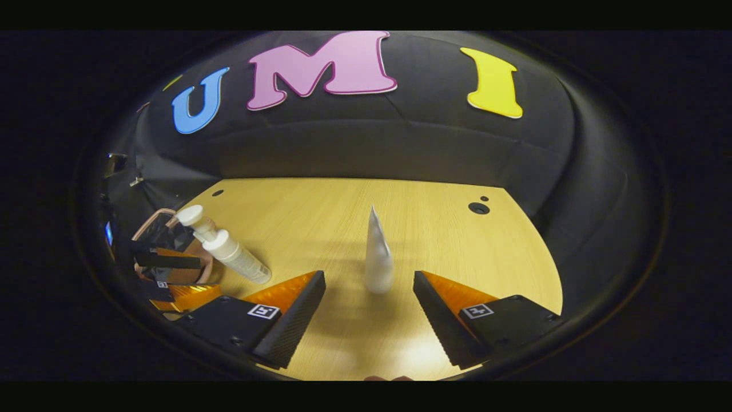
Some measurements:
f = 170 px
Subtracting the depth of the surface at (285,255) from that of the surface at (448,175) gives 16.8 centimetres.
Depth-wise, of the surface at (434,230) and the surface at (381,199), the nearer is the surface at (434,230).
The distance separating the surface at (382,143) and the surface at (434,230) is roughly 26.1 centimetres.
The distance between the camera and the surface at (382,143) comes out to 38.5 centimetres.
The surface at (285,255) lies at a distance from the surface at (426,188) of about 37.6 centimetres.
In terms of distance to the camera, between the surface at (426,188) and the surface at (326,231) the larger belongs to the surface at (426,188).
